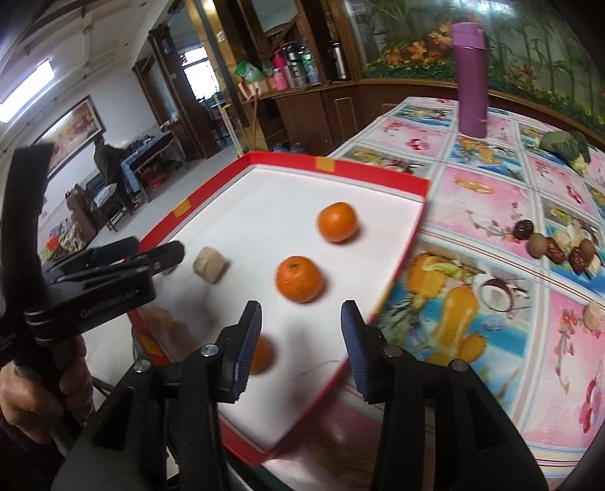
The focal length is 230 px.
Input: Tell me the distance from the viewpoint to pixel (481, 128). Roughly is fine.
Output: ~28 cm
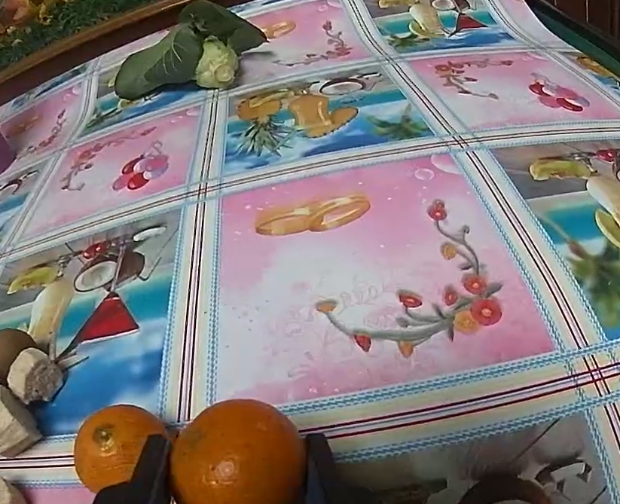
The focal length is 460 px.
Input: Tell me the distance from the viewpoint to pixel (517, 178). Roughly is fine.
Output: ~22 cm
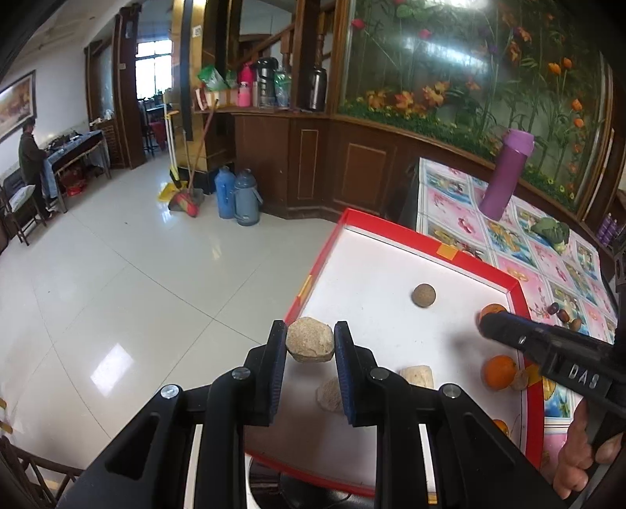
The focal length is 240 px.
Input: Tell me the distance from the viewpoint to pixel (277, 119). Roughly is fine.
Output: ~120 cm
